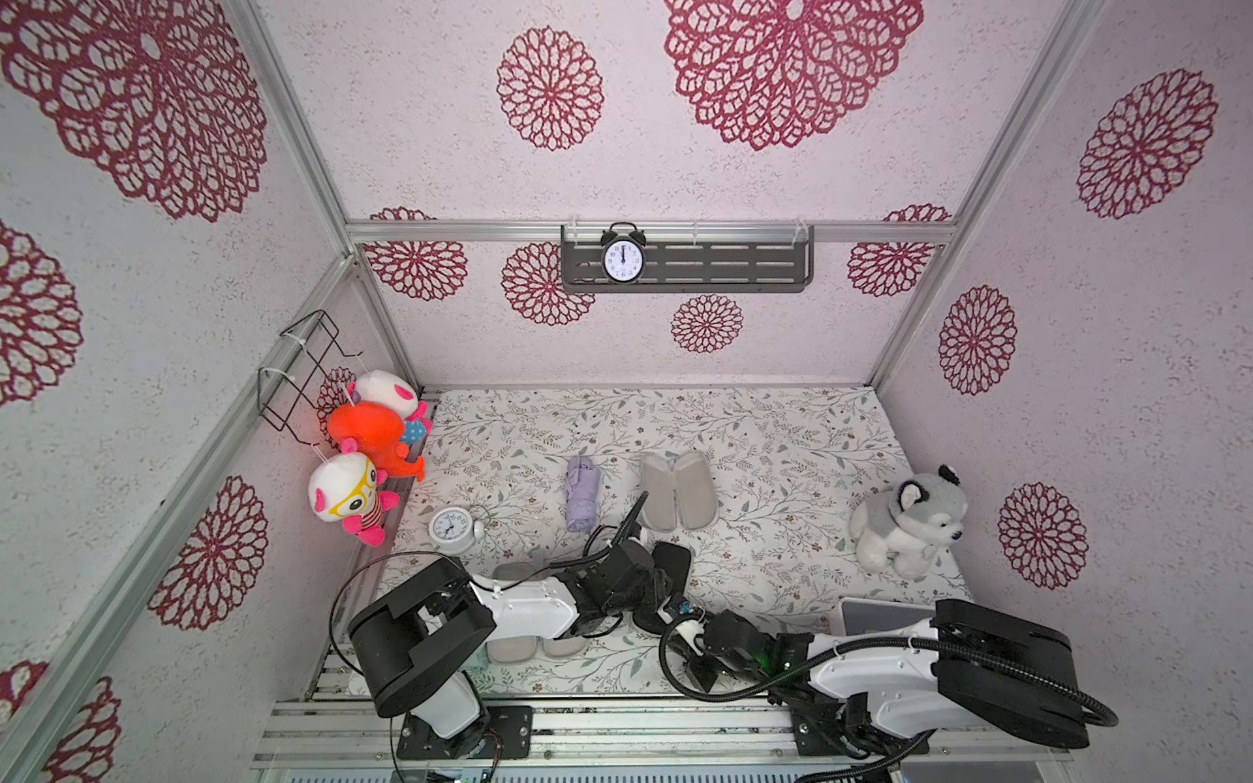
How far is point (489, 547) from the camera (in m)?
0.961
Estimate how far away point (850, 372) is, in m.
1.262
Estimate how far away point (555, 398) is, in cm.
122.0
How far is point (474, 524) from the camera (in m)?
0.953
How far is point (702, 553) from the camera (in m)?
0.957
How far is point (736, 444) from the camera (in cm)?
112.9
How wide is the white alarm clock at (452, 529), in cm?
10.1
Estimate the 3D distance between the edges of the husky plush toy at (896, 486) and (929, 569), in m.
0.203
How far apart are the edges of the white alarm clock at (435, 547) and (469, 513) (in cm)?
8.8
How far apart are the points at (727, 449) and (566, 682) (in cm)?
59.3
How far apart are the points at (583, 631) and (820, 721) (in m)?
0.422
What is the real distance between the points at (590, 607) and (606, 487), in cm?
41.8
